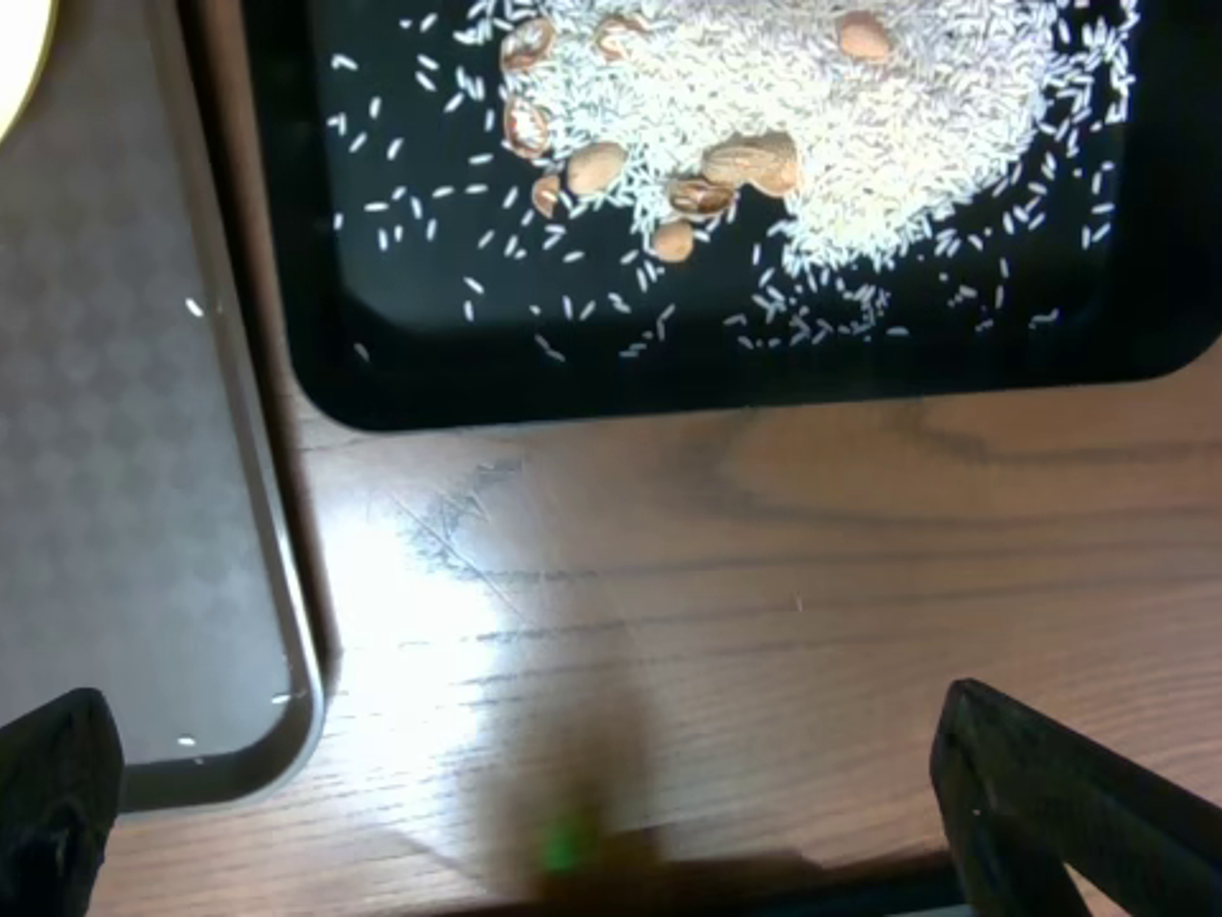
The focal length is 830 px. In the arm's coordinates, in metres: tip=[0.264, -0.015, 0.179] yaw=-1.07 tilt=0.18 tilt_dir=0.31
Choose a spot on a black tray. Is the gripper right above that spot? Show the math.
Black tray: pixel (400, 368)
Spot straight below the gripper: (494, 441)
Gap right in the picture ≈ -0.031 m
Gap up in the picture ≈ 0.017 m
Picture right, in the arm's axes = (cos(yaw), sin(yaw)) = (cos(-1.07), sin(-1.07)) = (0.480, -0.877)
Picture up, in the arm's axes = (-sin(yaw), cos(yaw)) = (0.877, 0.480)
Move = gap right × picture right + gap up × picture up = -0.031 × (0.480, -0.877) + 0.017 × (0.877, 0.480) = (0.000, 0.035) m
Goal = tip + move = (0.264, -0.015) + (0.000, 0.035) = (0.264, 0.020) m
Length of the move = √(0.000² + 0.035²) = 0.035 m
Lined up (within 0.02 m)? 0.035 ≥ 0.02, so no
